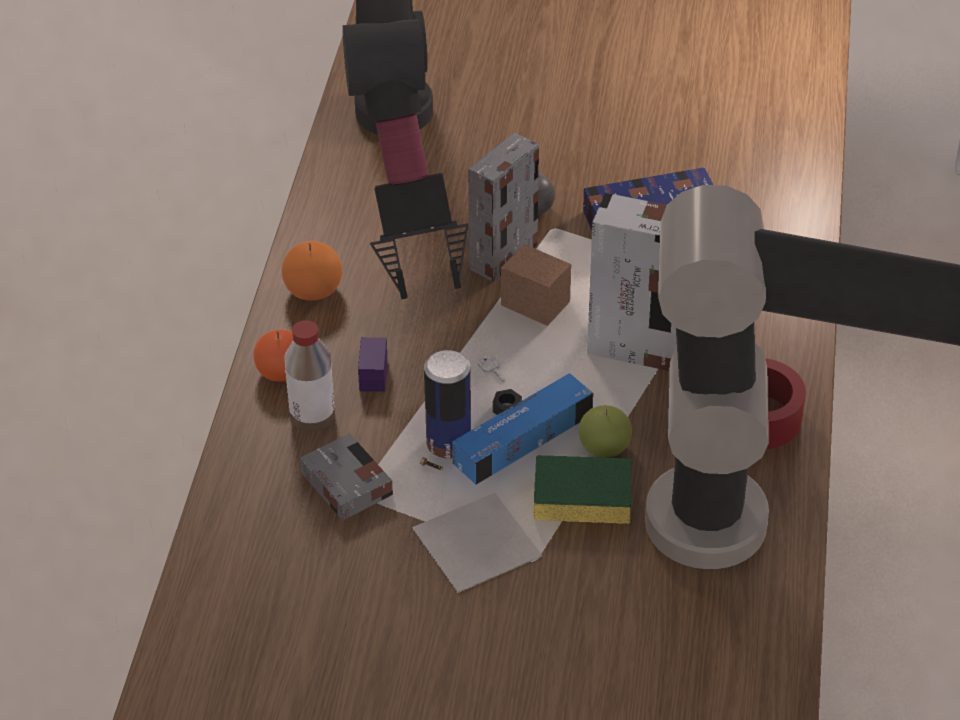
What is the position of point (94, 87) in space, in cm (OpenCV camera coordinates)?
(-81.8, -57.8, 447.9)

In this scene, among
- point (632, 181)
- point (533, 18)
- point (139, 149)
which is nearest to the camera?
point (632, 181)

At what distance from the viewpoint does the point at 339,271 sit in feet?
8.712

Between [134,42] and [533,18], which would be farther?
[134,42]

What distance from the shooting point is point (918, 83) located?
4.472 meters

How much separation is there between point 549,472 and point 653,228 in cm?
30.8

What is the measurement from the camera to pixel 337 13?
4667 mm

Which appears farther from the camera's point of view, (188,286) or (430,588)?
(188,286)

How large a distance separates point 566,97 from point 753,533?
863 millimetres

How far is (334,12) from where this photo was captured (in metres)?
4.670

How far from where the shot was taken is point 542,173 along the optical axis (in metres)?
2.860

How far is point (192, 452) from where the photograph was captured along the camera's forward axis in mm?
3719

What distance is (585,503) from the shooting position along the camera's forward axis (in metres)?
2.387

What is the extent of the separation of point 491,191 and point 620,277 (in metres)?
0.211

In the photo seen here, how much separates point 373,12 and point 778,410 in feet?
2.193

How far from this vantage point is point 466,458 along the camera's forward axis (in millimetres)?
2440

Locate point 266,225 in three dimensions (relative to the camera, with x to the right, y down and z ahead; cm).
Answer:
(-42.0, -26.5, 415.5)
